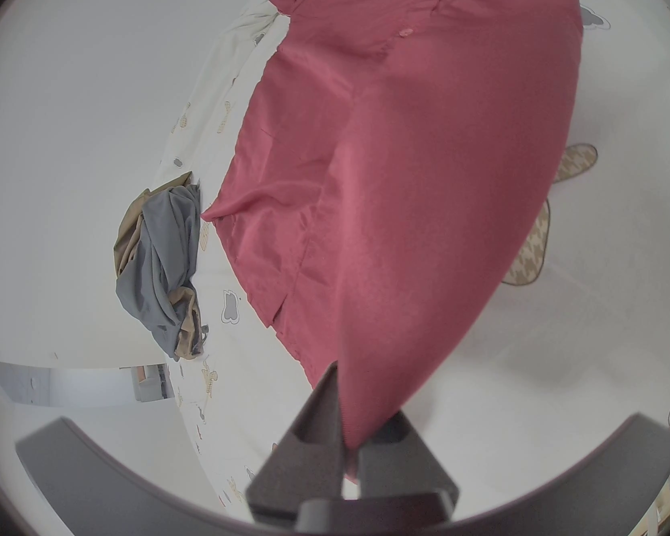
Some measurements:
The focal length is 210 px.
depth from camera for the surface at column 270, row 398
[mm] Roughly 184 millimetres
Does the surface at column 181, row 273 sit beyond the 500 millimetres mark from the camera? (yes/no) No
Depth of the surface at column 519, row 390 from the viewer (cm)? Roughly 6.4 centimetres
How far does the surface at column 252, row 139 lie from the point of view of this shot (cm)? Roughly 20.9 centimetres
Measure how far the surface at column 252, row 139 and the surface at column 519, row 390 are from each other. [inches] Roughly 12.1 inches
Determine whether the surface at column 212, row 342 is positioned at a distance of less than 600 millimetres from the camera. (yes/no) Yes
